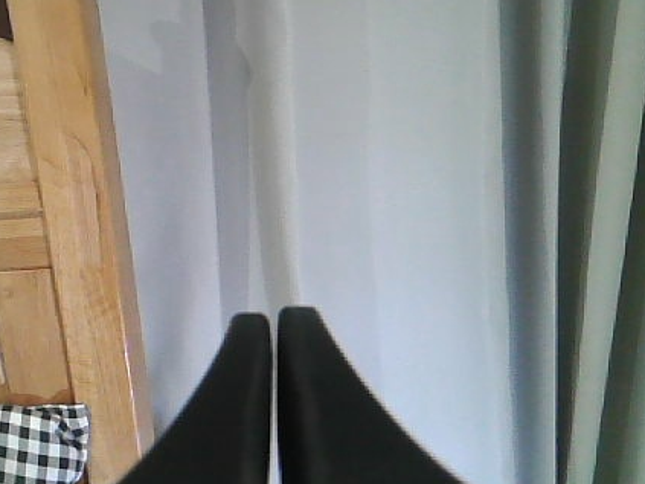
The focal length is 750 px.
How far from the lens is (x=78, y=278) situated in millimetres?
708

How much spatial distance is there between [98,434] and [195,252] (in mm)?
215

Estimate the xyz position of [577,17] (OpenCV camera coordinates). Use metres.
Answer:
(0.289, -0.255, 0.866)

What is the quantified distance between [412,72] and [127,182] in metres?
0.330

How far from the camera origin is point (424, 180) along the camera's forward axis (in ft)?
2.678

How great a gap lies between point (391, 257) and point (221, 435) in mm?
765

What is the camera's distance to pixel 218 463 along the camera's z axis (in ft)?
0.258

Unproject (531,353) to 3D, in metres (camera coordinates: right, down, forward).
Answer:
(0.260, 0.137, 0.988)

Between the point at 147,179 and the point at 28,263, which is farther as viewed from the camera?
the point at 147,179

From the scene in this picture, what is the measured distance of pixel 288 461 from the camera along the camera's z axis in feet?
0.343

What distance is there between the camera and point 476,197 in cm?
81.5

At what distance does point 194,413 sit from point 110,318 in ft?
2.193

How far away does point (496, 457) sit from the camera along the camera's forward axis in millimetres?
899

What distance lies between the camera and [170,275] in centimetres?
85.5

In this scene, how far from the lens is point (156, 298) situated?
85.5cm

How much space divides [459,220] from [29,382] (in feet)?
1.558

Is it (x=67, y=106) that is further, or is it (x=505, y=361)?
(x=505, y=361)

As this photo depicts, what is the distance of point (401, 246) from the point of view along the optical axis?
84.0cm

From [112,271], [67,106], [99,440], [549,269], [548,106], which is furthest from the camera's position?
[549,269]

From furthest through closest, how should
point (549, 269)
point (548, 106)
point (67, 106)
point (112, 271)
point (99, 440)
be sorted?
point (549, 269) → point (548, 106) → point (99, 440) → point (112, 271) → point (67, 106)

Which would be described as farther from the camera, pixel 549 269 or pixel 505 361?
pixel 549 269

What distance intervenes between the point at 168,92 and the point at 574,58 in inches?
18.31

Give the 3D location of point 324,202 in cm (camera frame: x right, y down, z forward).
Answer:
(0.2, -4.1, 79.3)
